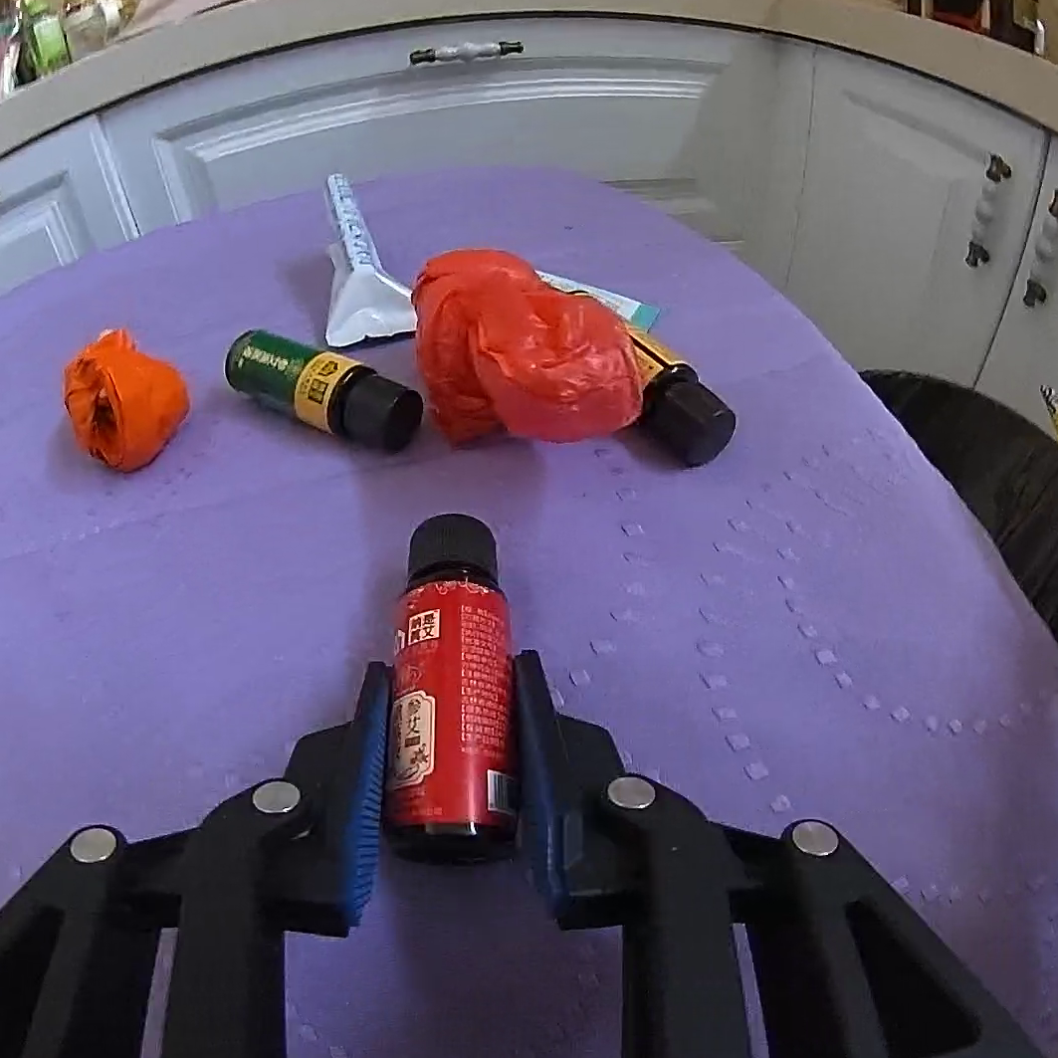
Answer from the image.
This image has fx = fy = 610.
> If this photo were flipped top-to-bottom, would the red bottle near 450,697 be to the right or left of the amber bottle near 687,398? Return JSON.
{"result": "left"}
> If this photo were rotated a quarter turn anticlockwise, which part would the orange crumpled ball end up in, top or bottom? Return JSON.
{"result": "bottom"}
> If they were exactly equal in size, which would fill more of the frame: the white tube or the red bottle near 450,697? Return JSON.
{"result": "the red bottle"}
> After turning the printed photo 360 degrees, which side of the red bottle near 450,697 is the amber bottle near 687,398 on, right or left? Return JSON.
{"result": "right"}
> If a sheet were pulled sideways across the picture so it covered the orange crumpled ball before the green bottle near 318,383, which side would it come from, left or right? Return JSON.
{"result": "left"}
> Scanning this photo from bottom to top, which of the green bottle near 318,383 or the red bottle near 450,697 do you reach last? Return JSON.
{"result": "the green bottle"}
